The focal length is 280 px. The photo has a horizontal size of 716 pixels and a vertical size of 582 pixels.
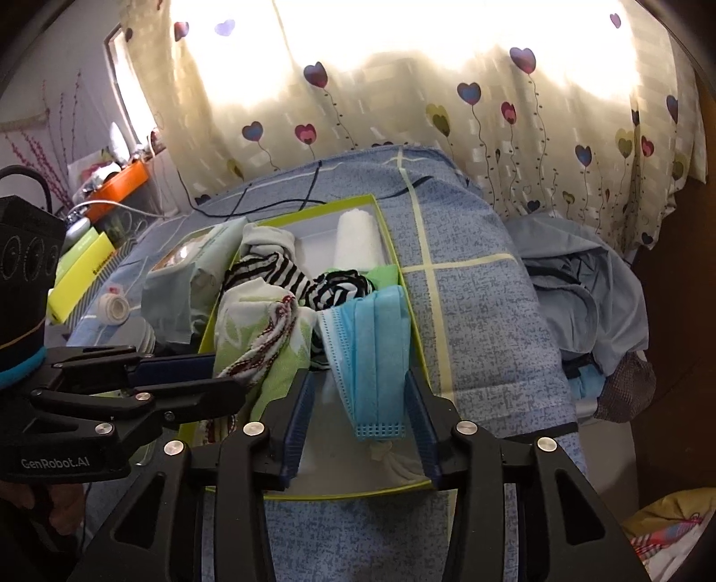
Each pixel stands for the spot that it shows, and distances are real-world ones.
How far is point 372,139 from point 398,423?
1.780 ft

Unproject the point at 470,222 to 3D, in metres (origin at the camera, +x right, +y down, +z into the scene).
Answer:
(0.116, -0.084, 0.257)

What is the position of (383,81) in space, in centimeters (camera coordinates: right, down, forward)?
(5.0, -42.8, 40.1)

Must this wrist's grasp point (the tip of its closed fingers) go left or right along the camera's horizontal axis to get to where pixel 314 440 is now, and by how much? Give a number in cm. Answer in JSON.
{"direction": "left", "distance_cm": 2.7}

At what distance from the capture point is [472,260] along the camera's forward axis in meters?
0.230

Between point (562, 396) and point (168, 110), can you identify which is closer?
point (562, 396)

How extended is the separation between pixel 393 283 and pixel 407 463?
0.374ft

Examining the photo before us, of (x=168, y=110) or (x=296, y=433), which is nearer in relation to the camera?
(x=296, y=433)

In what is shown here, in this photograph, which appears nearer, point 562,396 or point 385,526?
point 385,526

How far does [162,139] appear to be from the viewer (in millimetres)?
454

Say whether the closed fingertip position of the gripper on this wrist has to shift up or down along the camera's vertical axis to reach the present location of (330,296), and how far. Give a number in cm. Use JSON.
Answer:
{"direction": "up", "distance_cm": 4.2}

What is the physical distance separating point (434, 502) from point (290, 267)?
0.665ft

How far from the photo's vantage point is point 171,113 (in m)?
0.398

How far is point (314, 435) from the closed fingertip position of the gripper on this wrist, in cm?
5.6

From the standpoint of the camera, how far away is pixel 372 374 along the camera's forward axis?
13.2 centimetres

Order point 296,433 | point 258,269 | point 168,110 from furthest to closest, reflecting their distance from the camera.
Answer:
point 168,110 → point 258,269 → point 296,433

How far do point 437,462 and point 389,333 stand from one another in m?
0.079

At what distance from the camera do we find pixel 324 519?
117 millimetres

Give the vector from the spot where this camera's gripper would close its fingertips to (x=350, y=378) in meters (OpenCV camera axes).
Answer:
(-0.005, 0.002, 0.011)

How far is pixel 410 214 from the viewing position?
12.00 inches

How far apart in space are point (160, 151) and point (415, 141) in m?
0.732

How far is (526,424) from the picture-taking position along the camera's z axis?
0.412 ft

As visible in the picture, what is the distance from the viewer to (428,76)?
1.251 feet

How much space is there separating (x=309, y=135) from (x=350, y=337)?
20.64 inches

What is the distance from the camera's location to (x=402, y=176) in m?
0.343

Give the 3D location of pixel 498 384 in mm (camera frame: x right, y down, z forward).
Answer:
(86, 49, 148)

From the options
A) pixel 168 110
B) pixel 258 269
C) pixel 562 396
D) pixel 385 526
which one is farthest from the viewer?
pixel 168 110
